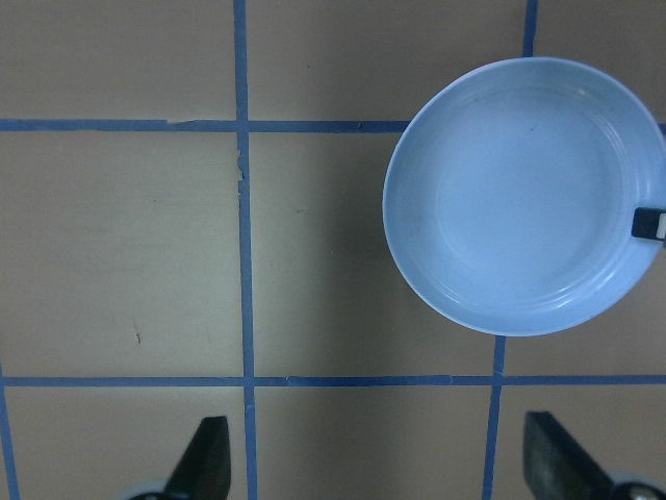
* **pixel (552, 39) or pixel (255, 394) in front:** pixel (552, 39)
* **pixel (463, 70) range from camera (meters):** 0.412
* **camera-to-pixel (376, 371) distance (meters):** 0.471
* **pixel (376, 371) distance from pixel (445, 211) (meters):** 0.168
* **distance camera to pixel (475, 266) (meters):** 0.440
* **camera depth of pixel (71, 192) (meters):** 0.426
